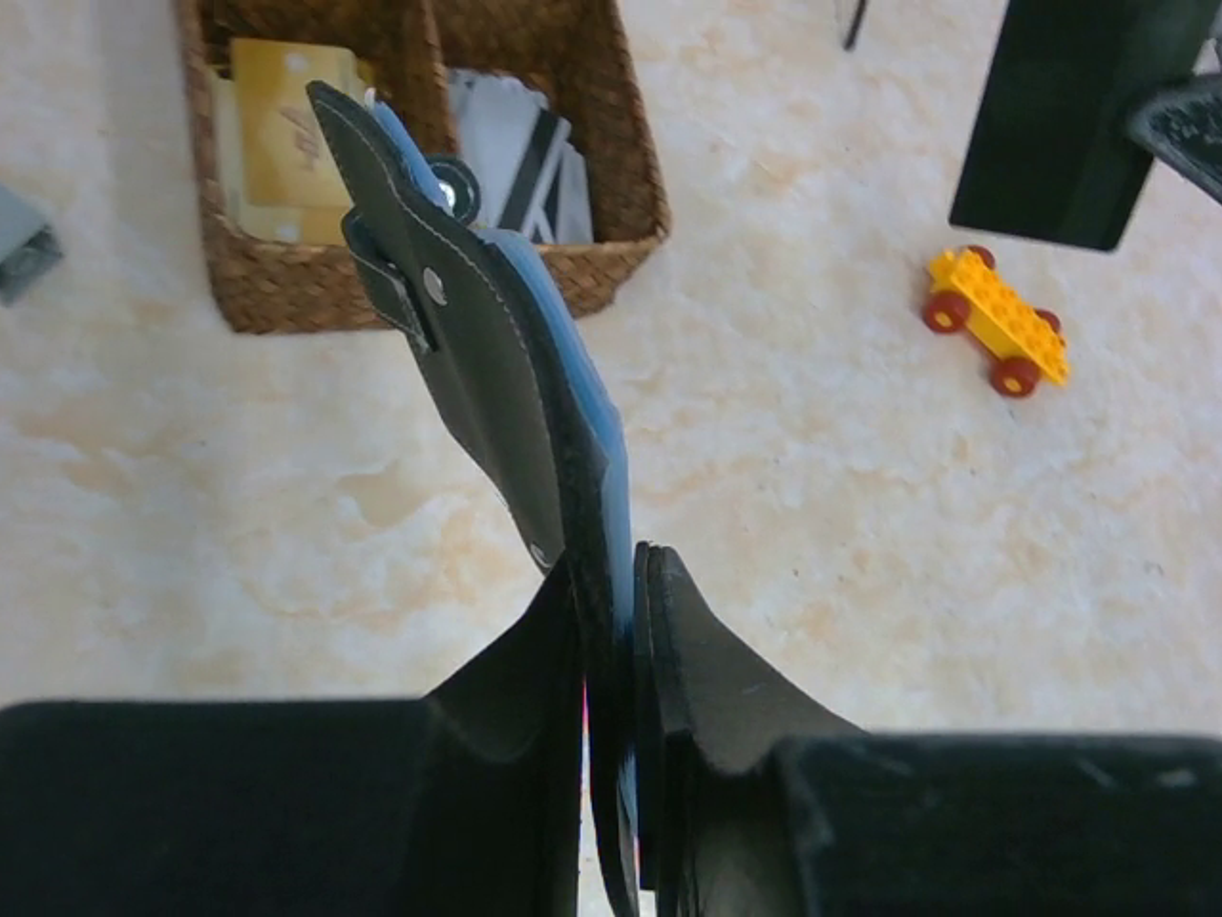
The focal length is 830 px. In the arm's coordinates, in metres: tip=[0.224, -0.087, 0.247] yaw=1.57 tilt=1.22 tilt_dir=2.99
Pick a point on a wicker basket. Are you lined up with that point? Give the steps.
Wicker basket: at (285, 287)
Spot straight below the gripper: (414, 661)
Gap right in the image ≈ -0.070 m
Gap up in the image ≈ 0.137 m
Image right, in the arm's axes = (cos(yaw), sin(yaw)) = (cos(1.57), sin(1.57)) = (0.001, 1.000)
Image up, in the arm's axes = (-sin(yaw), cos(yaw)) = (-1.000, 0.001)
Move = gap right × image right + gap up × image up = -0.070 × (0.001, 1.000) + 0.137 × (-1.000, 0.001) = (-0.137, -0.070) m
Target = tip + move = (0.224, -0.087) + (-0.137, -0.070) = (0.087, -0.157) m
Distance to move = √((-0.137)² + (-0.070)²) = 0.154 m
Lined up (within 0.02 m)? 0.154 ≥ 0.02, so no
